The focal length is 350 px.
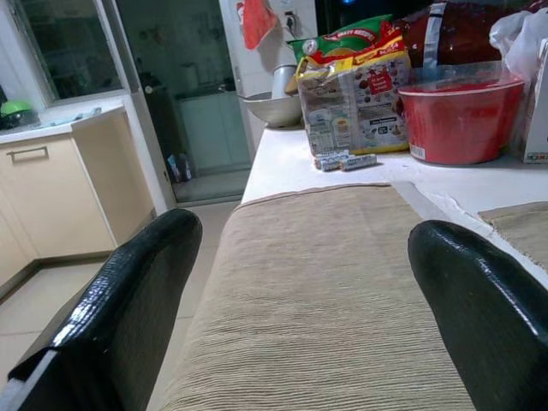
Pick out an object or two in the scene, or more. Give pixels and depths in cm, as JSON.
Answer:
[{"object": "snack packet", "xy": [351, 86], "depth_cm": 43.8}]

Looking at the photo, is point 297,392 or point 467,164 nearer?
point 297,392

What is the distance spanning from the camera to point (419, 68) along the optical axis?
46.2cm

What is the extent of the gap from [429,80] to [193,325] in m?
0.428

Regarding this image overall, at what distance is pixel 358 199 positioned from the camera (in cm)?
33.9

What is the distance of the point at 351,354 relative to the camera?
0.170 m

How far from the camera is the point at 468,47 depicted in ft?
1.391

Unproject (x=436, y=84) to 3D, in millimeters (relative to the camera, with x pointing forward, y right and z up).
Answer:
(401, 187, 141)

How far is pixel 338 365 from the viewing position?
0.165 m

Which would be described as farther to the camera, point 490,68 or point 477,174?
point 490,68

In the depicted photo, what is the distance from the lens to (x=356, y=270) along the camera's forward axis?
23.4 centimetres

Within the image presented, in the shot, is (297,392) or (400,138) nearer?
(297,392)

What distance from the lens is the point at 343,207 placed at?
327mm

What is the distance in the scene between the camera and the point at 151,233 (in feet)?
0.267

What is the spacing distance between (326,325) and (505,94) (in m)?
0.305

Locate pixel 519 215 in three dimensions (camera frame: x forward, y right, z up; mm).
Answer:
(266, 189, -9)

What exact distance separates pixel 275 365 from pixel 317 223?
0.506 feet
